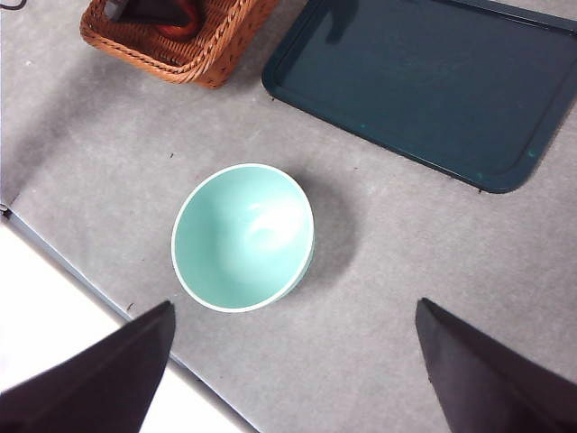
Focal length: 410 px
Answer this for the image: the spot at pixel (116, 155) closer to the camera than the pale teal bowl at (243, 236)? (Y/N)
N
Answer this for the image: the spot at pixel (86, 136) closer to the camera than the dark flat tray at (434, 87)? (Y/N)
N
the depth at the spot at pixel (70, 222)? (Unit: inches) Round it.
About 17 in.
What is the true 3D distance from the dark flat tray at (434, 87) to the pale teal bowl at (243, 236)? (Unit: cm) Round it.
It's about 22 cm.
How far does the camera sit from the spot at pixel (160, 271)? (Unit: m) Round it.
0.39 m from the camera.
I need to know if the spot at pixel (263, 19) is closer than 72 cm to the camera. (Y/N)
Y
